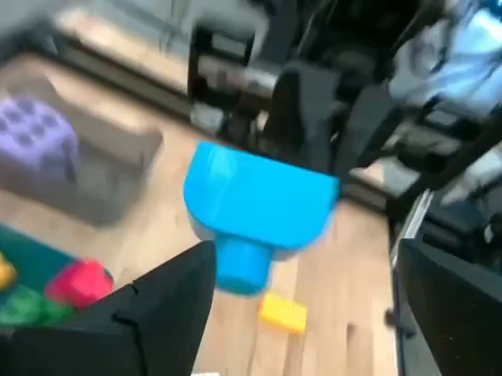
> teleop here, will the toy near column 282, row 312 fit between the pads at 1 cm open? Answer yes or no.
no
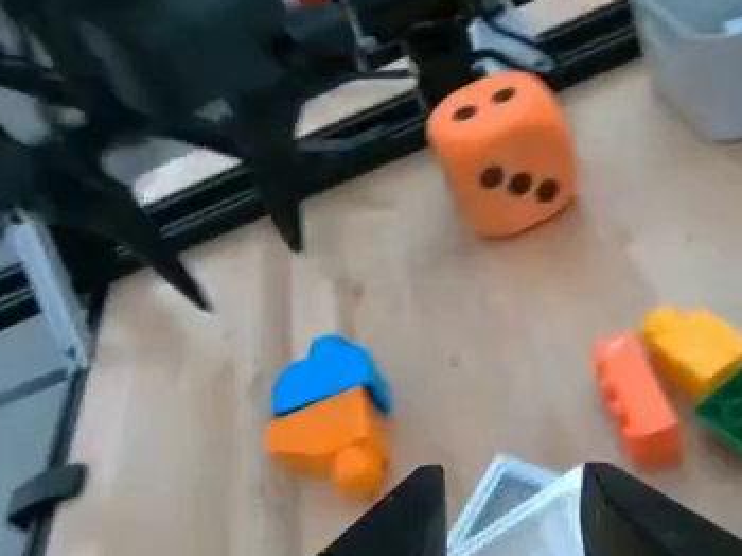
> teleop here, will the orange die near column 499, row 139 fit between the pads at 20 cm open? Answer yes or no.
yes
